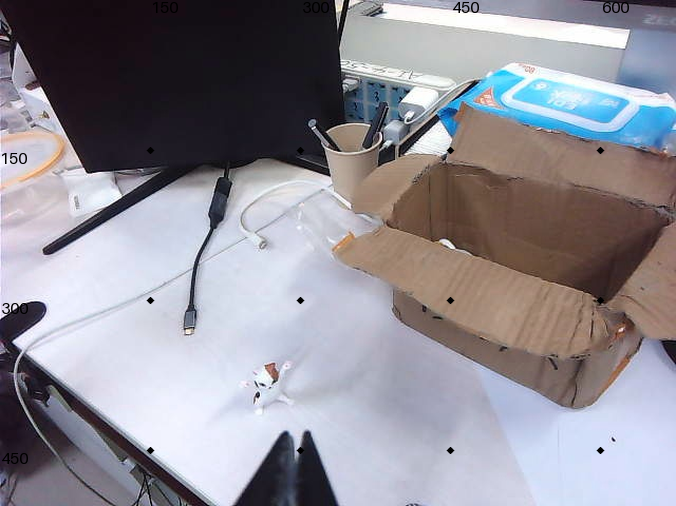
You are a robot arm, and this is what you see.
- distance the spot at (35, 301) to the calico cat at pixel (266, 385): 33.1cm.
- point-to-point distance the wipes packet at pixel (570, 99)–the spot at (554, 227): 13.6cm.
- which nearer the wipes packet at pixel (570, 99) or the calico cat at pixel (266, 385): The calico cat.
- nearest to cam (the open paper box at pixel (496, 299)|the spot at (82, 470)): The open paper box at pixel (496, 299).
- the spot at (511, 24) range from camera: 65.5cm.
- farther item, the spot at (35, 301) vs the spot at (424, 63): The spot at (424, 63).
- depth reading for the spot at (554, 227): 42.6cm.
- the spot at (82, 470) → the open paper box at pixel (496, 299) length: 140.5cm.
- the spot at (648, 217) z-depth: 36.7cm.
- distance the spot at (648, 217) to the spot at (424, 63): 44.2cm.
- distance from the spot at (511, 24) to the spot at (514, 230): 35.7cm.
